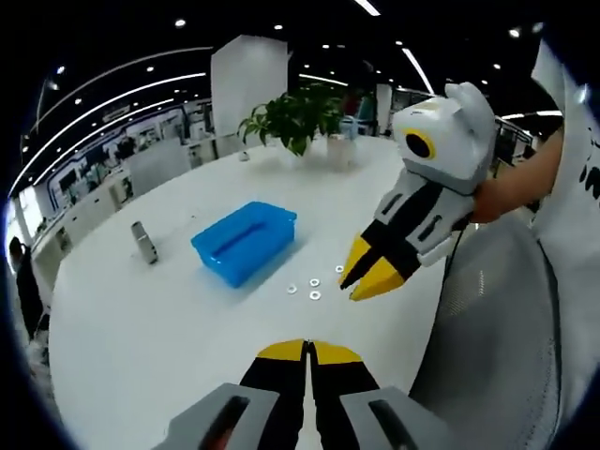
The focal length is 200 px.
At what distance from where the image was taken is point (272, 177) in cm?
66.4

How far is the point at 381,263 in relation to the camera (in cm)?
15.3

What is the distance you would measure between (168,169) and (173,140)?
248mm

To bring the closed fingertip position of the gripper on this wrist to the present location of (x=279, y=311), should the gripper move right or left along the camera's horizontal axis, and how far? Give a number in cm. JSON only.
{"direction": "left", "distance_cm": 4.7}

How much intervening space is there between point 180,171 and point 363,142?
1408 millimetres

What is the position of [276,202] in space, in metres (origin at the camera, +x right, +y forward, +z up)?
(-0.092, 0.510, 0.106)

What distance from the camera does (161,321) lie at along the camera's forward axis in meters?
0.234

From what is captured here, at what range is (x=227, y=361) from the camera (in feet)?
0.658

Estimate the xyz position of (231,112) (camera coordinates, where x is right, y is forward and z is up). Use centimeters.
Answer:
(-132.3, 255.5, 217.5)

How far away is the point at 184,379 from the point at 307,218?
39.0cm

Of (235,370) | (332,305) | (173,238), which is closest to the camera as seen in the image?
(235,370)

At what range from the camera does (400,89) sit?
4.181m

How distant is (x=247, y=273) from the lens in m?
0.299

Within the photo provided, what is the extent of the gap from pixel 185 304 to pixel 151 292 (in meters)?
0.097

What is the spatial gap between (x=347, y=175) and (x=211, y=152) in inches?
142.86

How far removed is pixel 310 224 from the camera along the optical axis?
42.6cm

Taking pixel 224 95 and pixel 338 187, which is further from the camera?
pixel 224 95

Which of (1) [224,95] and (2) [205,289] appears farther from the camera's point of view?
(1) [224,95]

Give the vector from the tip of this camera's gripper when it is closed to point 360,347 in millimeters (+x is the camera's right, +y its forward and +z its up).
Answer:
(58, 101, -71)

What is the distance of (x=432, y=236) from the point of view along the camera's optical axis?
5.11 inches

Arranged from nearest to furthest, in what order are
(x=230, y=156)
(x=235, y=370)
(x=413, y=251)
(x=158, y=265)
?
1. (x=413, y=251)
2. (x=235, y=370)
3. (x=158, y=265)
4. (x=230, y=156)

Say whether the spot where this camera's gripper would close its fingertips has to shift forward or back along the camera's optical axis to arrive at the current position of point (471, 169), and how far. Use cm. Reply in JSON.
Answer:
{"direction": "back", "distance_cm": 1.9}

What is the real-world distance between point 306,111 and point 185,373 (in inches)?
29.20

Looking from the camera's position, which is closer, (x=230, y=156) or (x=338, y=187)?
(x=338, y=187)

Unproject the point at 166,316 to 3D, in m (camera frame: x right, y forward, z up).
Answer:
(-0.234, 0.241, -0.118)

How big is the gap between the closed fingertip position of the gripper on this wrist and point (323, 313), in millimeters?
148

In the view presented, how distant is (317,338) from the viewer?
0.751ft
